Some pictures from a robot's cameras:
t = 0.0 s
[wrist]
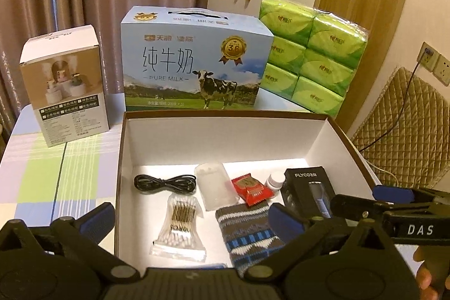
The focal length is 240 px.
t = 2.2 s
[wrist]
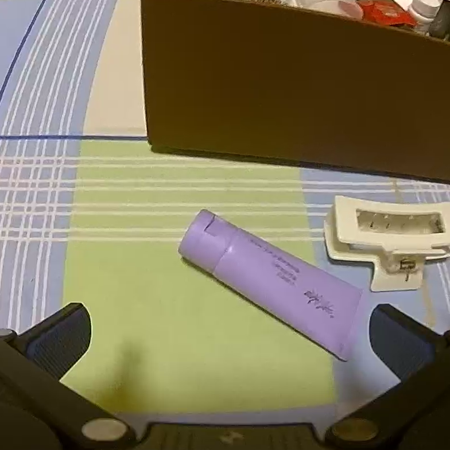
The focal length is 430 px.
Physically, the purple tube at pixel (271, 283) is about 11 centimeters in length.
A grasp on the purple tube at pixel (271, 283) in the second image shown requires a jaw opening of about 3 centimeters.
